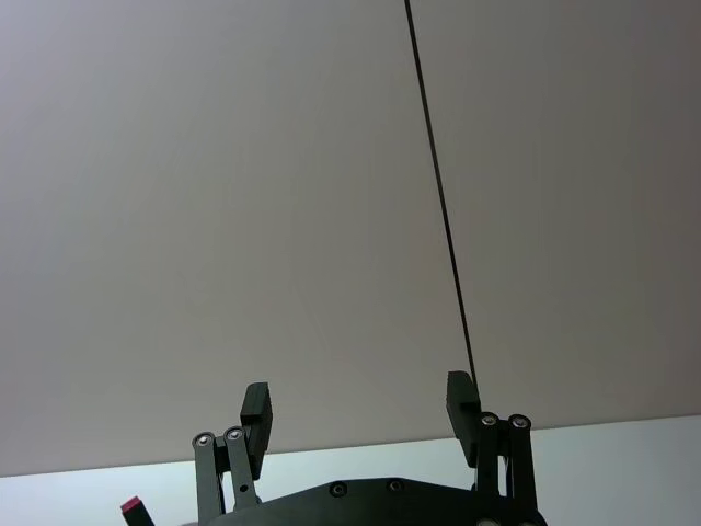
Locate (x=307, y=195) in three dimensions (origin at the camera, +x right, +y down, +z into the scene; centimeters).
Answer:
(-4.1, -6.9, 43.9)

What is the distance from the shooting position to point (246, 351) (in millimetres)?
513

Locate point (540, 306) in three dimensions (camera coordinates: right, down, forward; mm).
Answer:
(194, 43, 433)

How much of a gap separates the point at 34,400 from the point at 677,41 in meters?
0.814

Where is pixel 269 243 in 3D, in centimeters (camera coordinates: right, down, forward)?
(-8.3, -2.1, 46.3)

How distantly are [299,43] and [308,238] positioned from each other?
0.186 metres

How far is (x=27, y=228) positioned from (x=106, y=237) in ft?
0.305

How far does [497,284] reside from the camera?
0.434 metres

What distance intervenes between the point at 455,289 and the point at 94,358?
0.460 meters

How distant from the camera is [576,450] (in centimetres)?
43.8

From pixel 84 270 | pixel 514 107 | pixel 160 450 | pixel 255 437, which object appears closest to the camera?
pixel 255 437

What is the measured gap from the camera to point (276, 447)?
55.1 cm

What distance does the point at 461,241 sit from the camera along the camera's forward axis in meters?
0.427

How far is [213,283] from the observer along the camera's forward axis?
491 mm

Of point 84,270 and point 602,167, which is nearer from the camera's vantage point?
point 602,167

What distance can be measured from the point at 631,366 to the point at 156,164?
53.7 cm

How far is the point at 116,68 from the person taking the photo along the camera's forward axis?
427mm

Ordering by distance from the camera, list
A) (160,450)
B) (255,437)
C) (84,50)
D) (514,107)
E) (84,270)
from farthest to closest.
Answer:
1. (160,450)
2. (84,270)
3. (84,50)
4. (514,107)
5. (255,437)

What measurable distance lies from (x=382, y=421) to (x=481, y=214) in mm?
268

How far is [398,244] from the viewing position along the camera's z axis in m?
0.439

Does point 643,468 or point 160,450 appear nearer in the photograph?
point 643,468

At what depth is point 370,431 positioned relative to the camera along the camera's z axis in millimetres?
518

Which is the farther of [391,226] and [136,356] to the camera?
[136,356]
